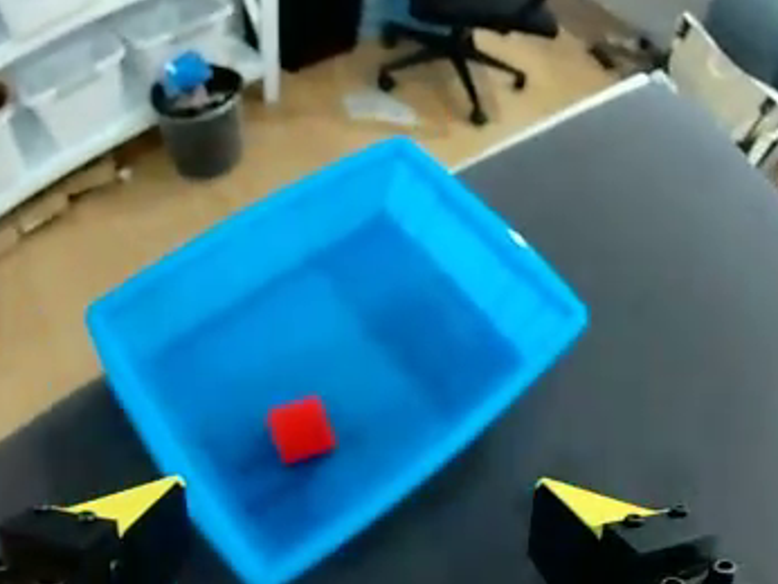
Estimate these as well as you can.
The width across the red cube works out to three centimetres.
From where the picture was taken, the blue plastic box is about twenty-nine centimetres away.
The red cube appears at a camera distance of twenty-four centimetres.
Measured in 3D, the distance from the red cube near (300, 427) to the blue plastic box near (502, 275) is fifteen centimetres.
